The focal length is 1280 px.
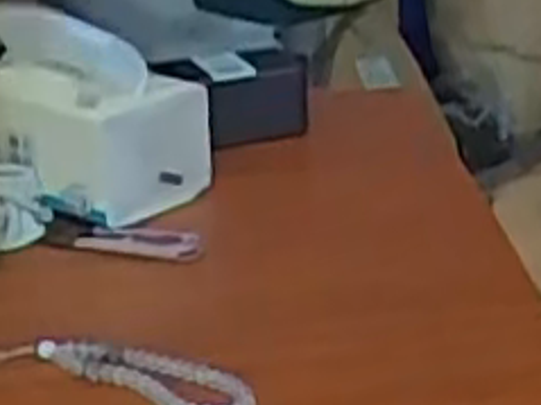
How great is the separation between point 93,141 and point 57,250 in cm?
6.3

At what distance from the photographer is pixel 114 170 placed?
725mm

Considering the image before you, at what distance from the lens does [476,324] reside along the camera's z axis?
0.597 metres

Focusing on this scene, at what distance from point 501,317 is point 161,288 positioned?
0.184 m

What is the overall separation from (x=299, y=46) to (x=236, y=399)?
77.6 centimetres

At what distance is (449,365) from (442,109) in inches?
63.91

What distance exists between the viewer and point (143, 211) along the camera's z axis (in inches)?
29.11

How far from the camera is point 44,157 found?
74.5 cm

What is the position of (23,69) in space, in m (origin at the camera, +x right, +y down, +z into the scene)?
(-0.139, -0.076, 0.751)

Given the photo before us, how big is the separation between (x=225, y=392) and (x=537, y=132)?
6.094ft

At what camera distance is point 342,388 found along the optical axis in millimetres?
567

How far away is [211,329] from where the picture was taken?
2.042 feet

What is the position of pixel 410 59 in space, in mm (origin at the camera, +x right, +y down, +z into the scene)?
(227, -231, 2071)

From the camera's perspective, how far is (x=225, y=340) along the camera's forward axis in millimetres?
610

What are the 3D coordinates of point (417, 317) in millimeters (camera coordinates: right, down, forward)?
(69, 54, 600)

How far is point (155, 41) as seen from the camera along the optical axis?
76.20 inches

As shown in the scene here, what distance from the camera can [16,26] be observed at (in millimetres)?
787
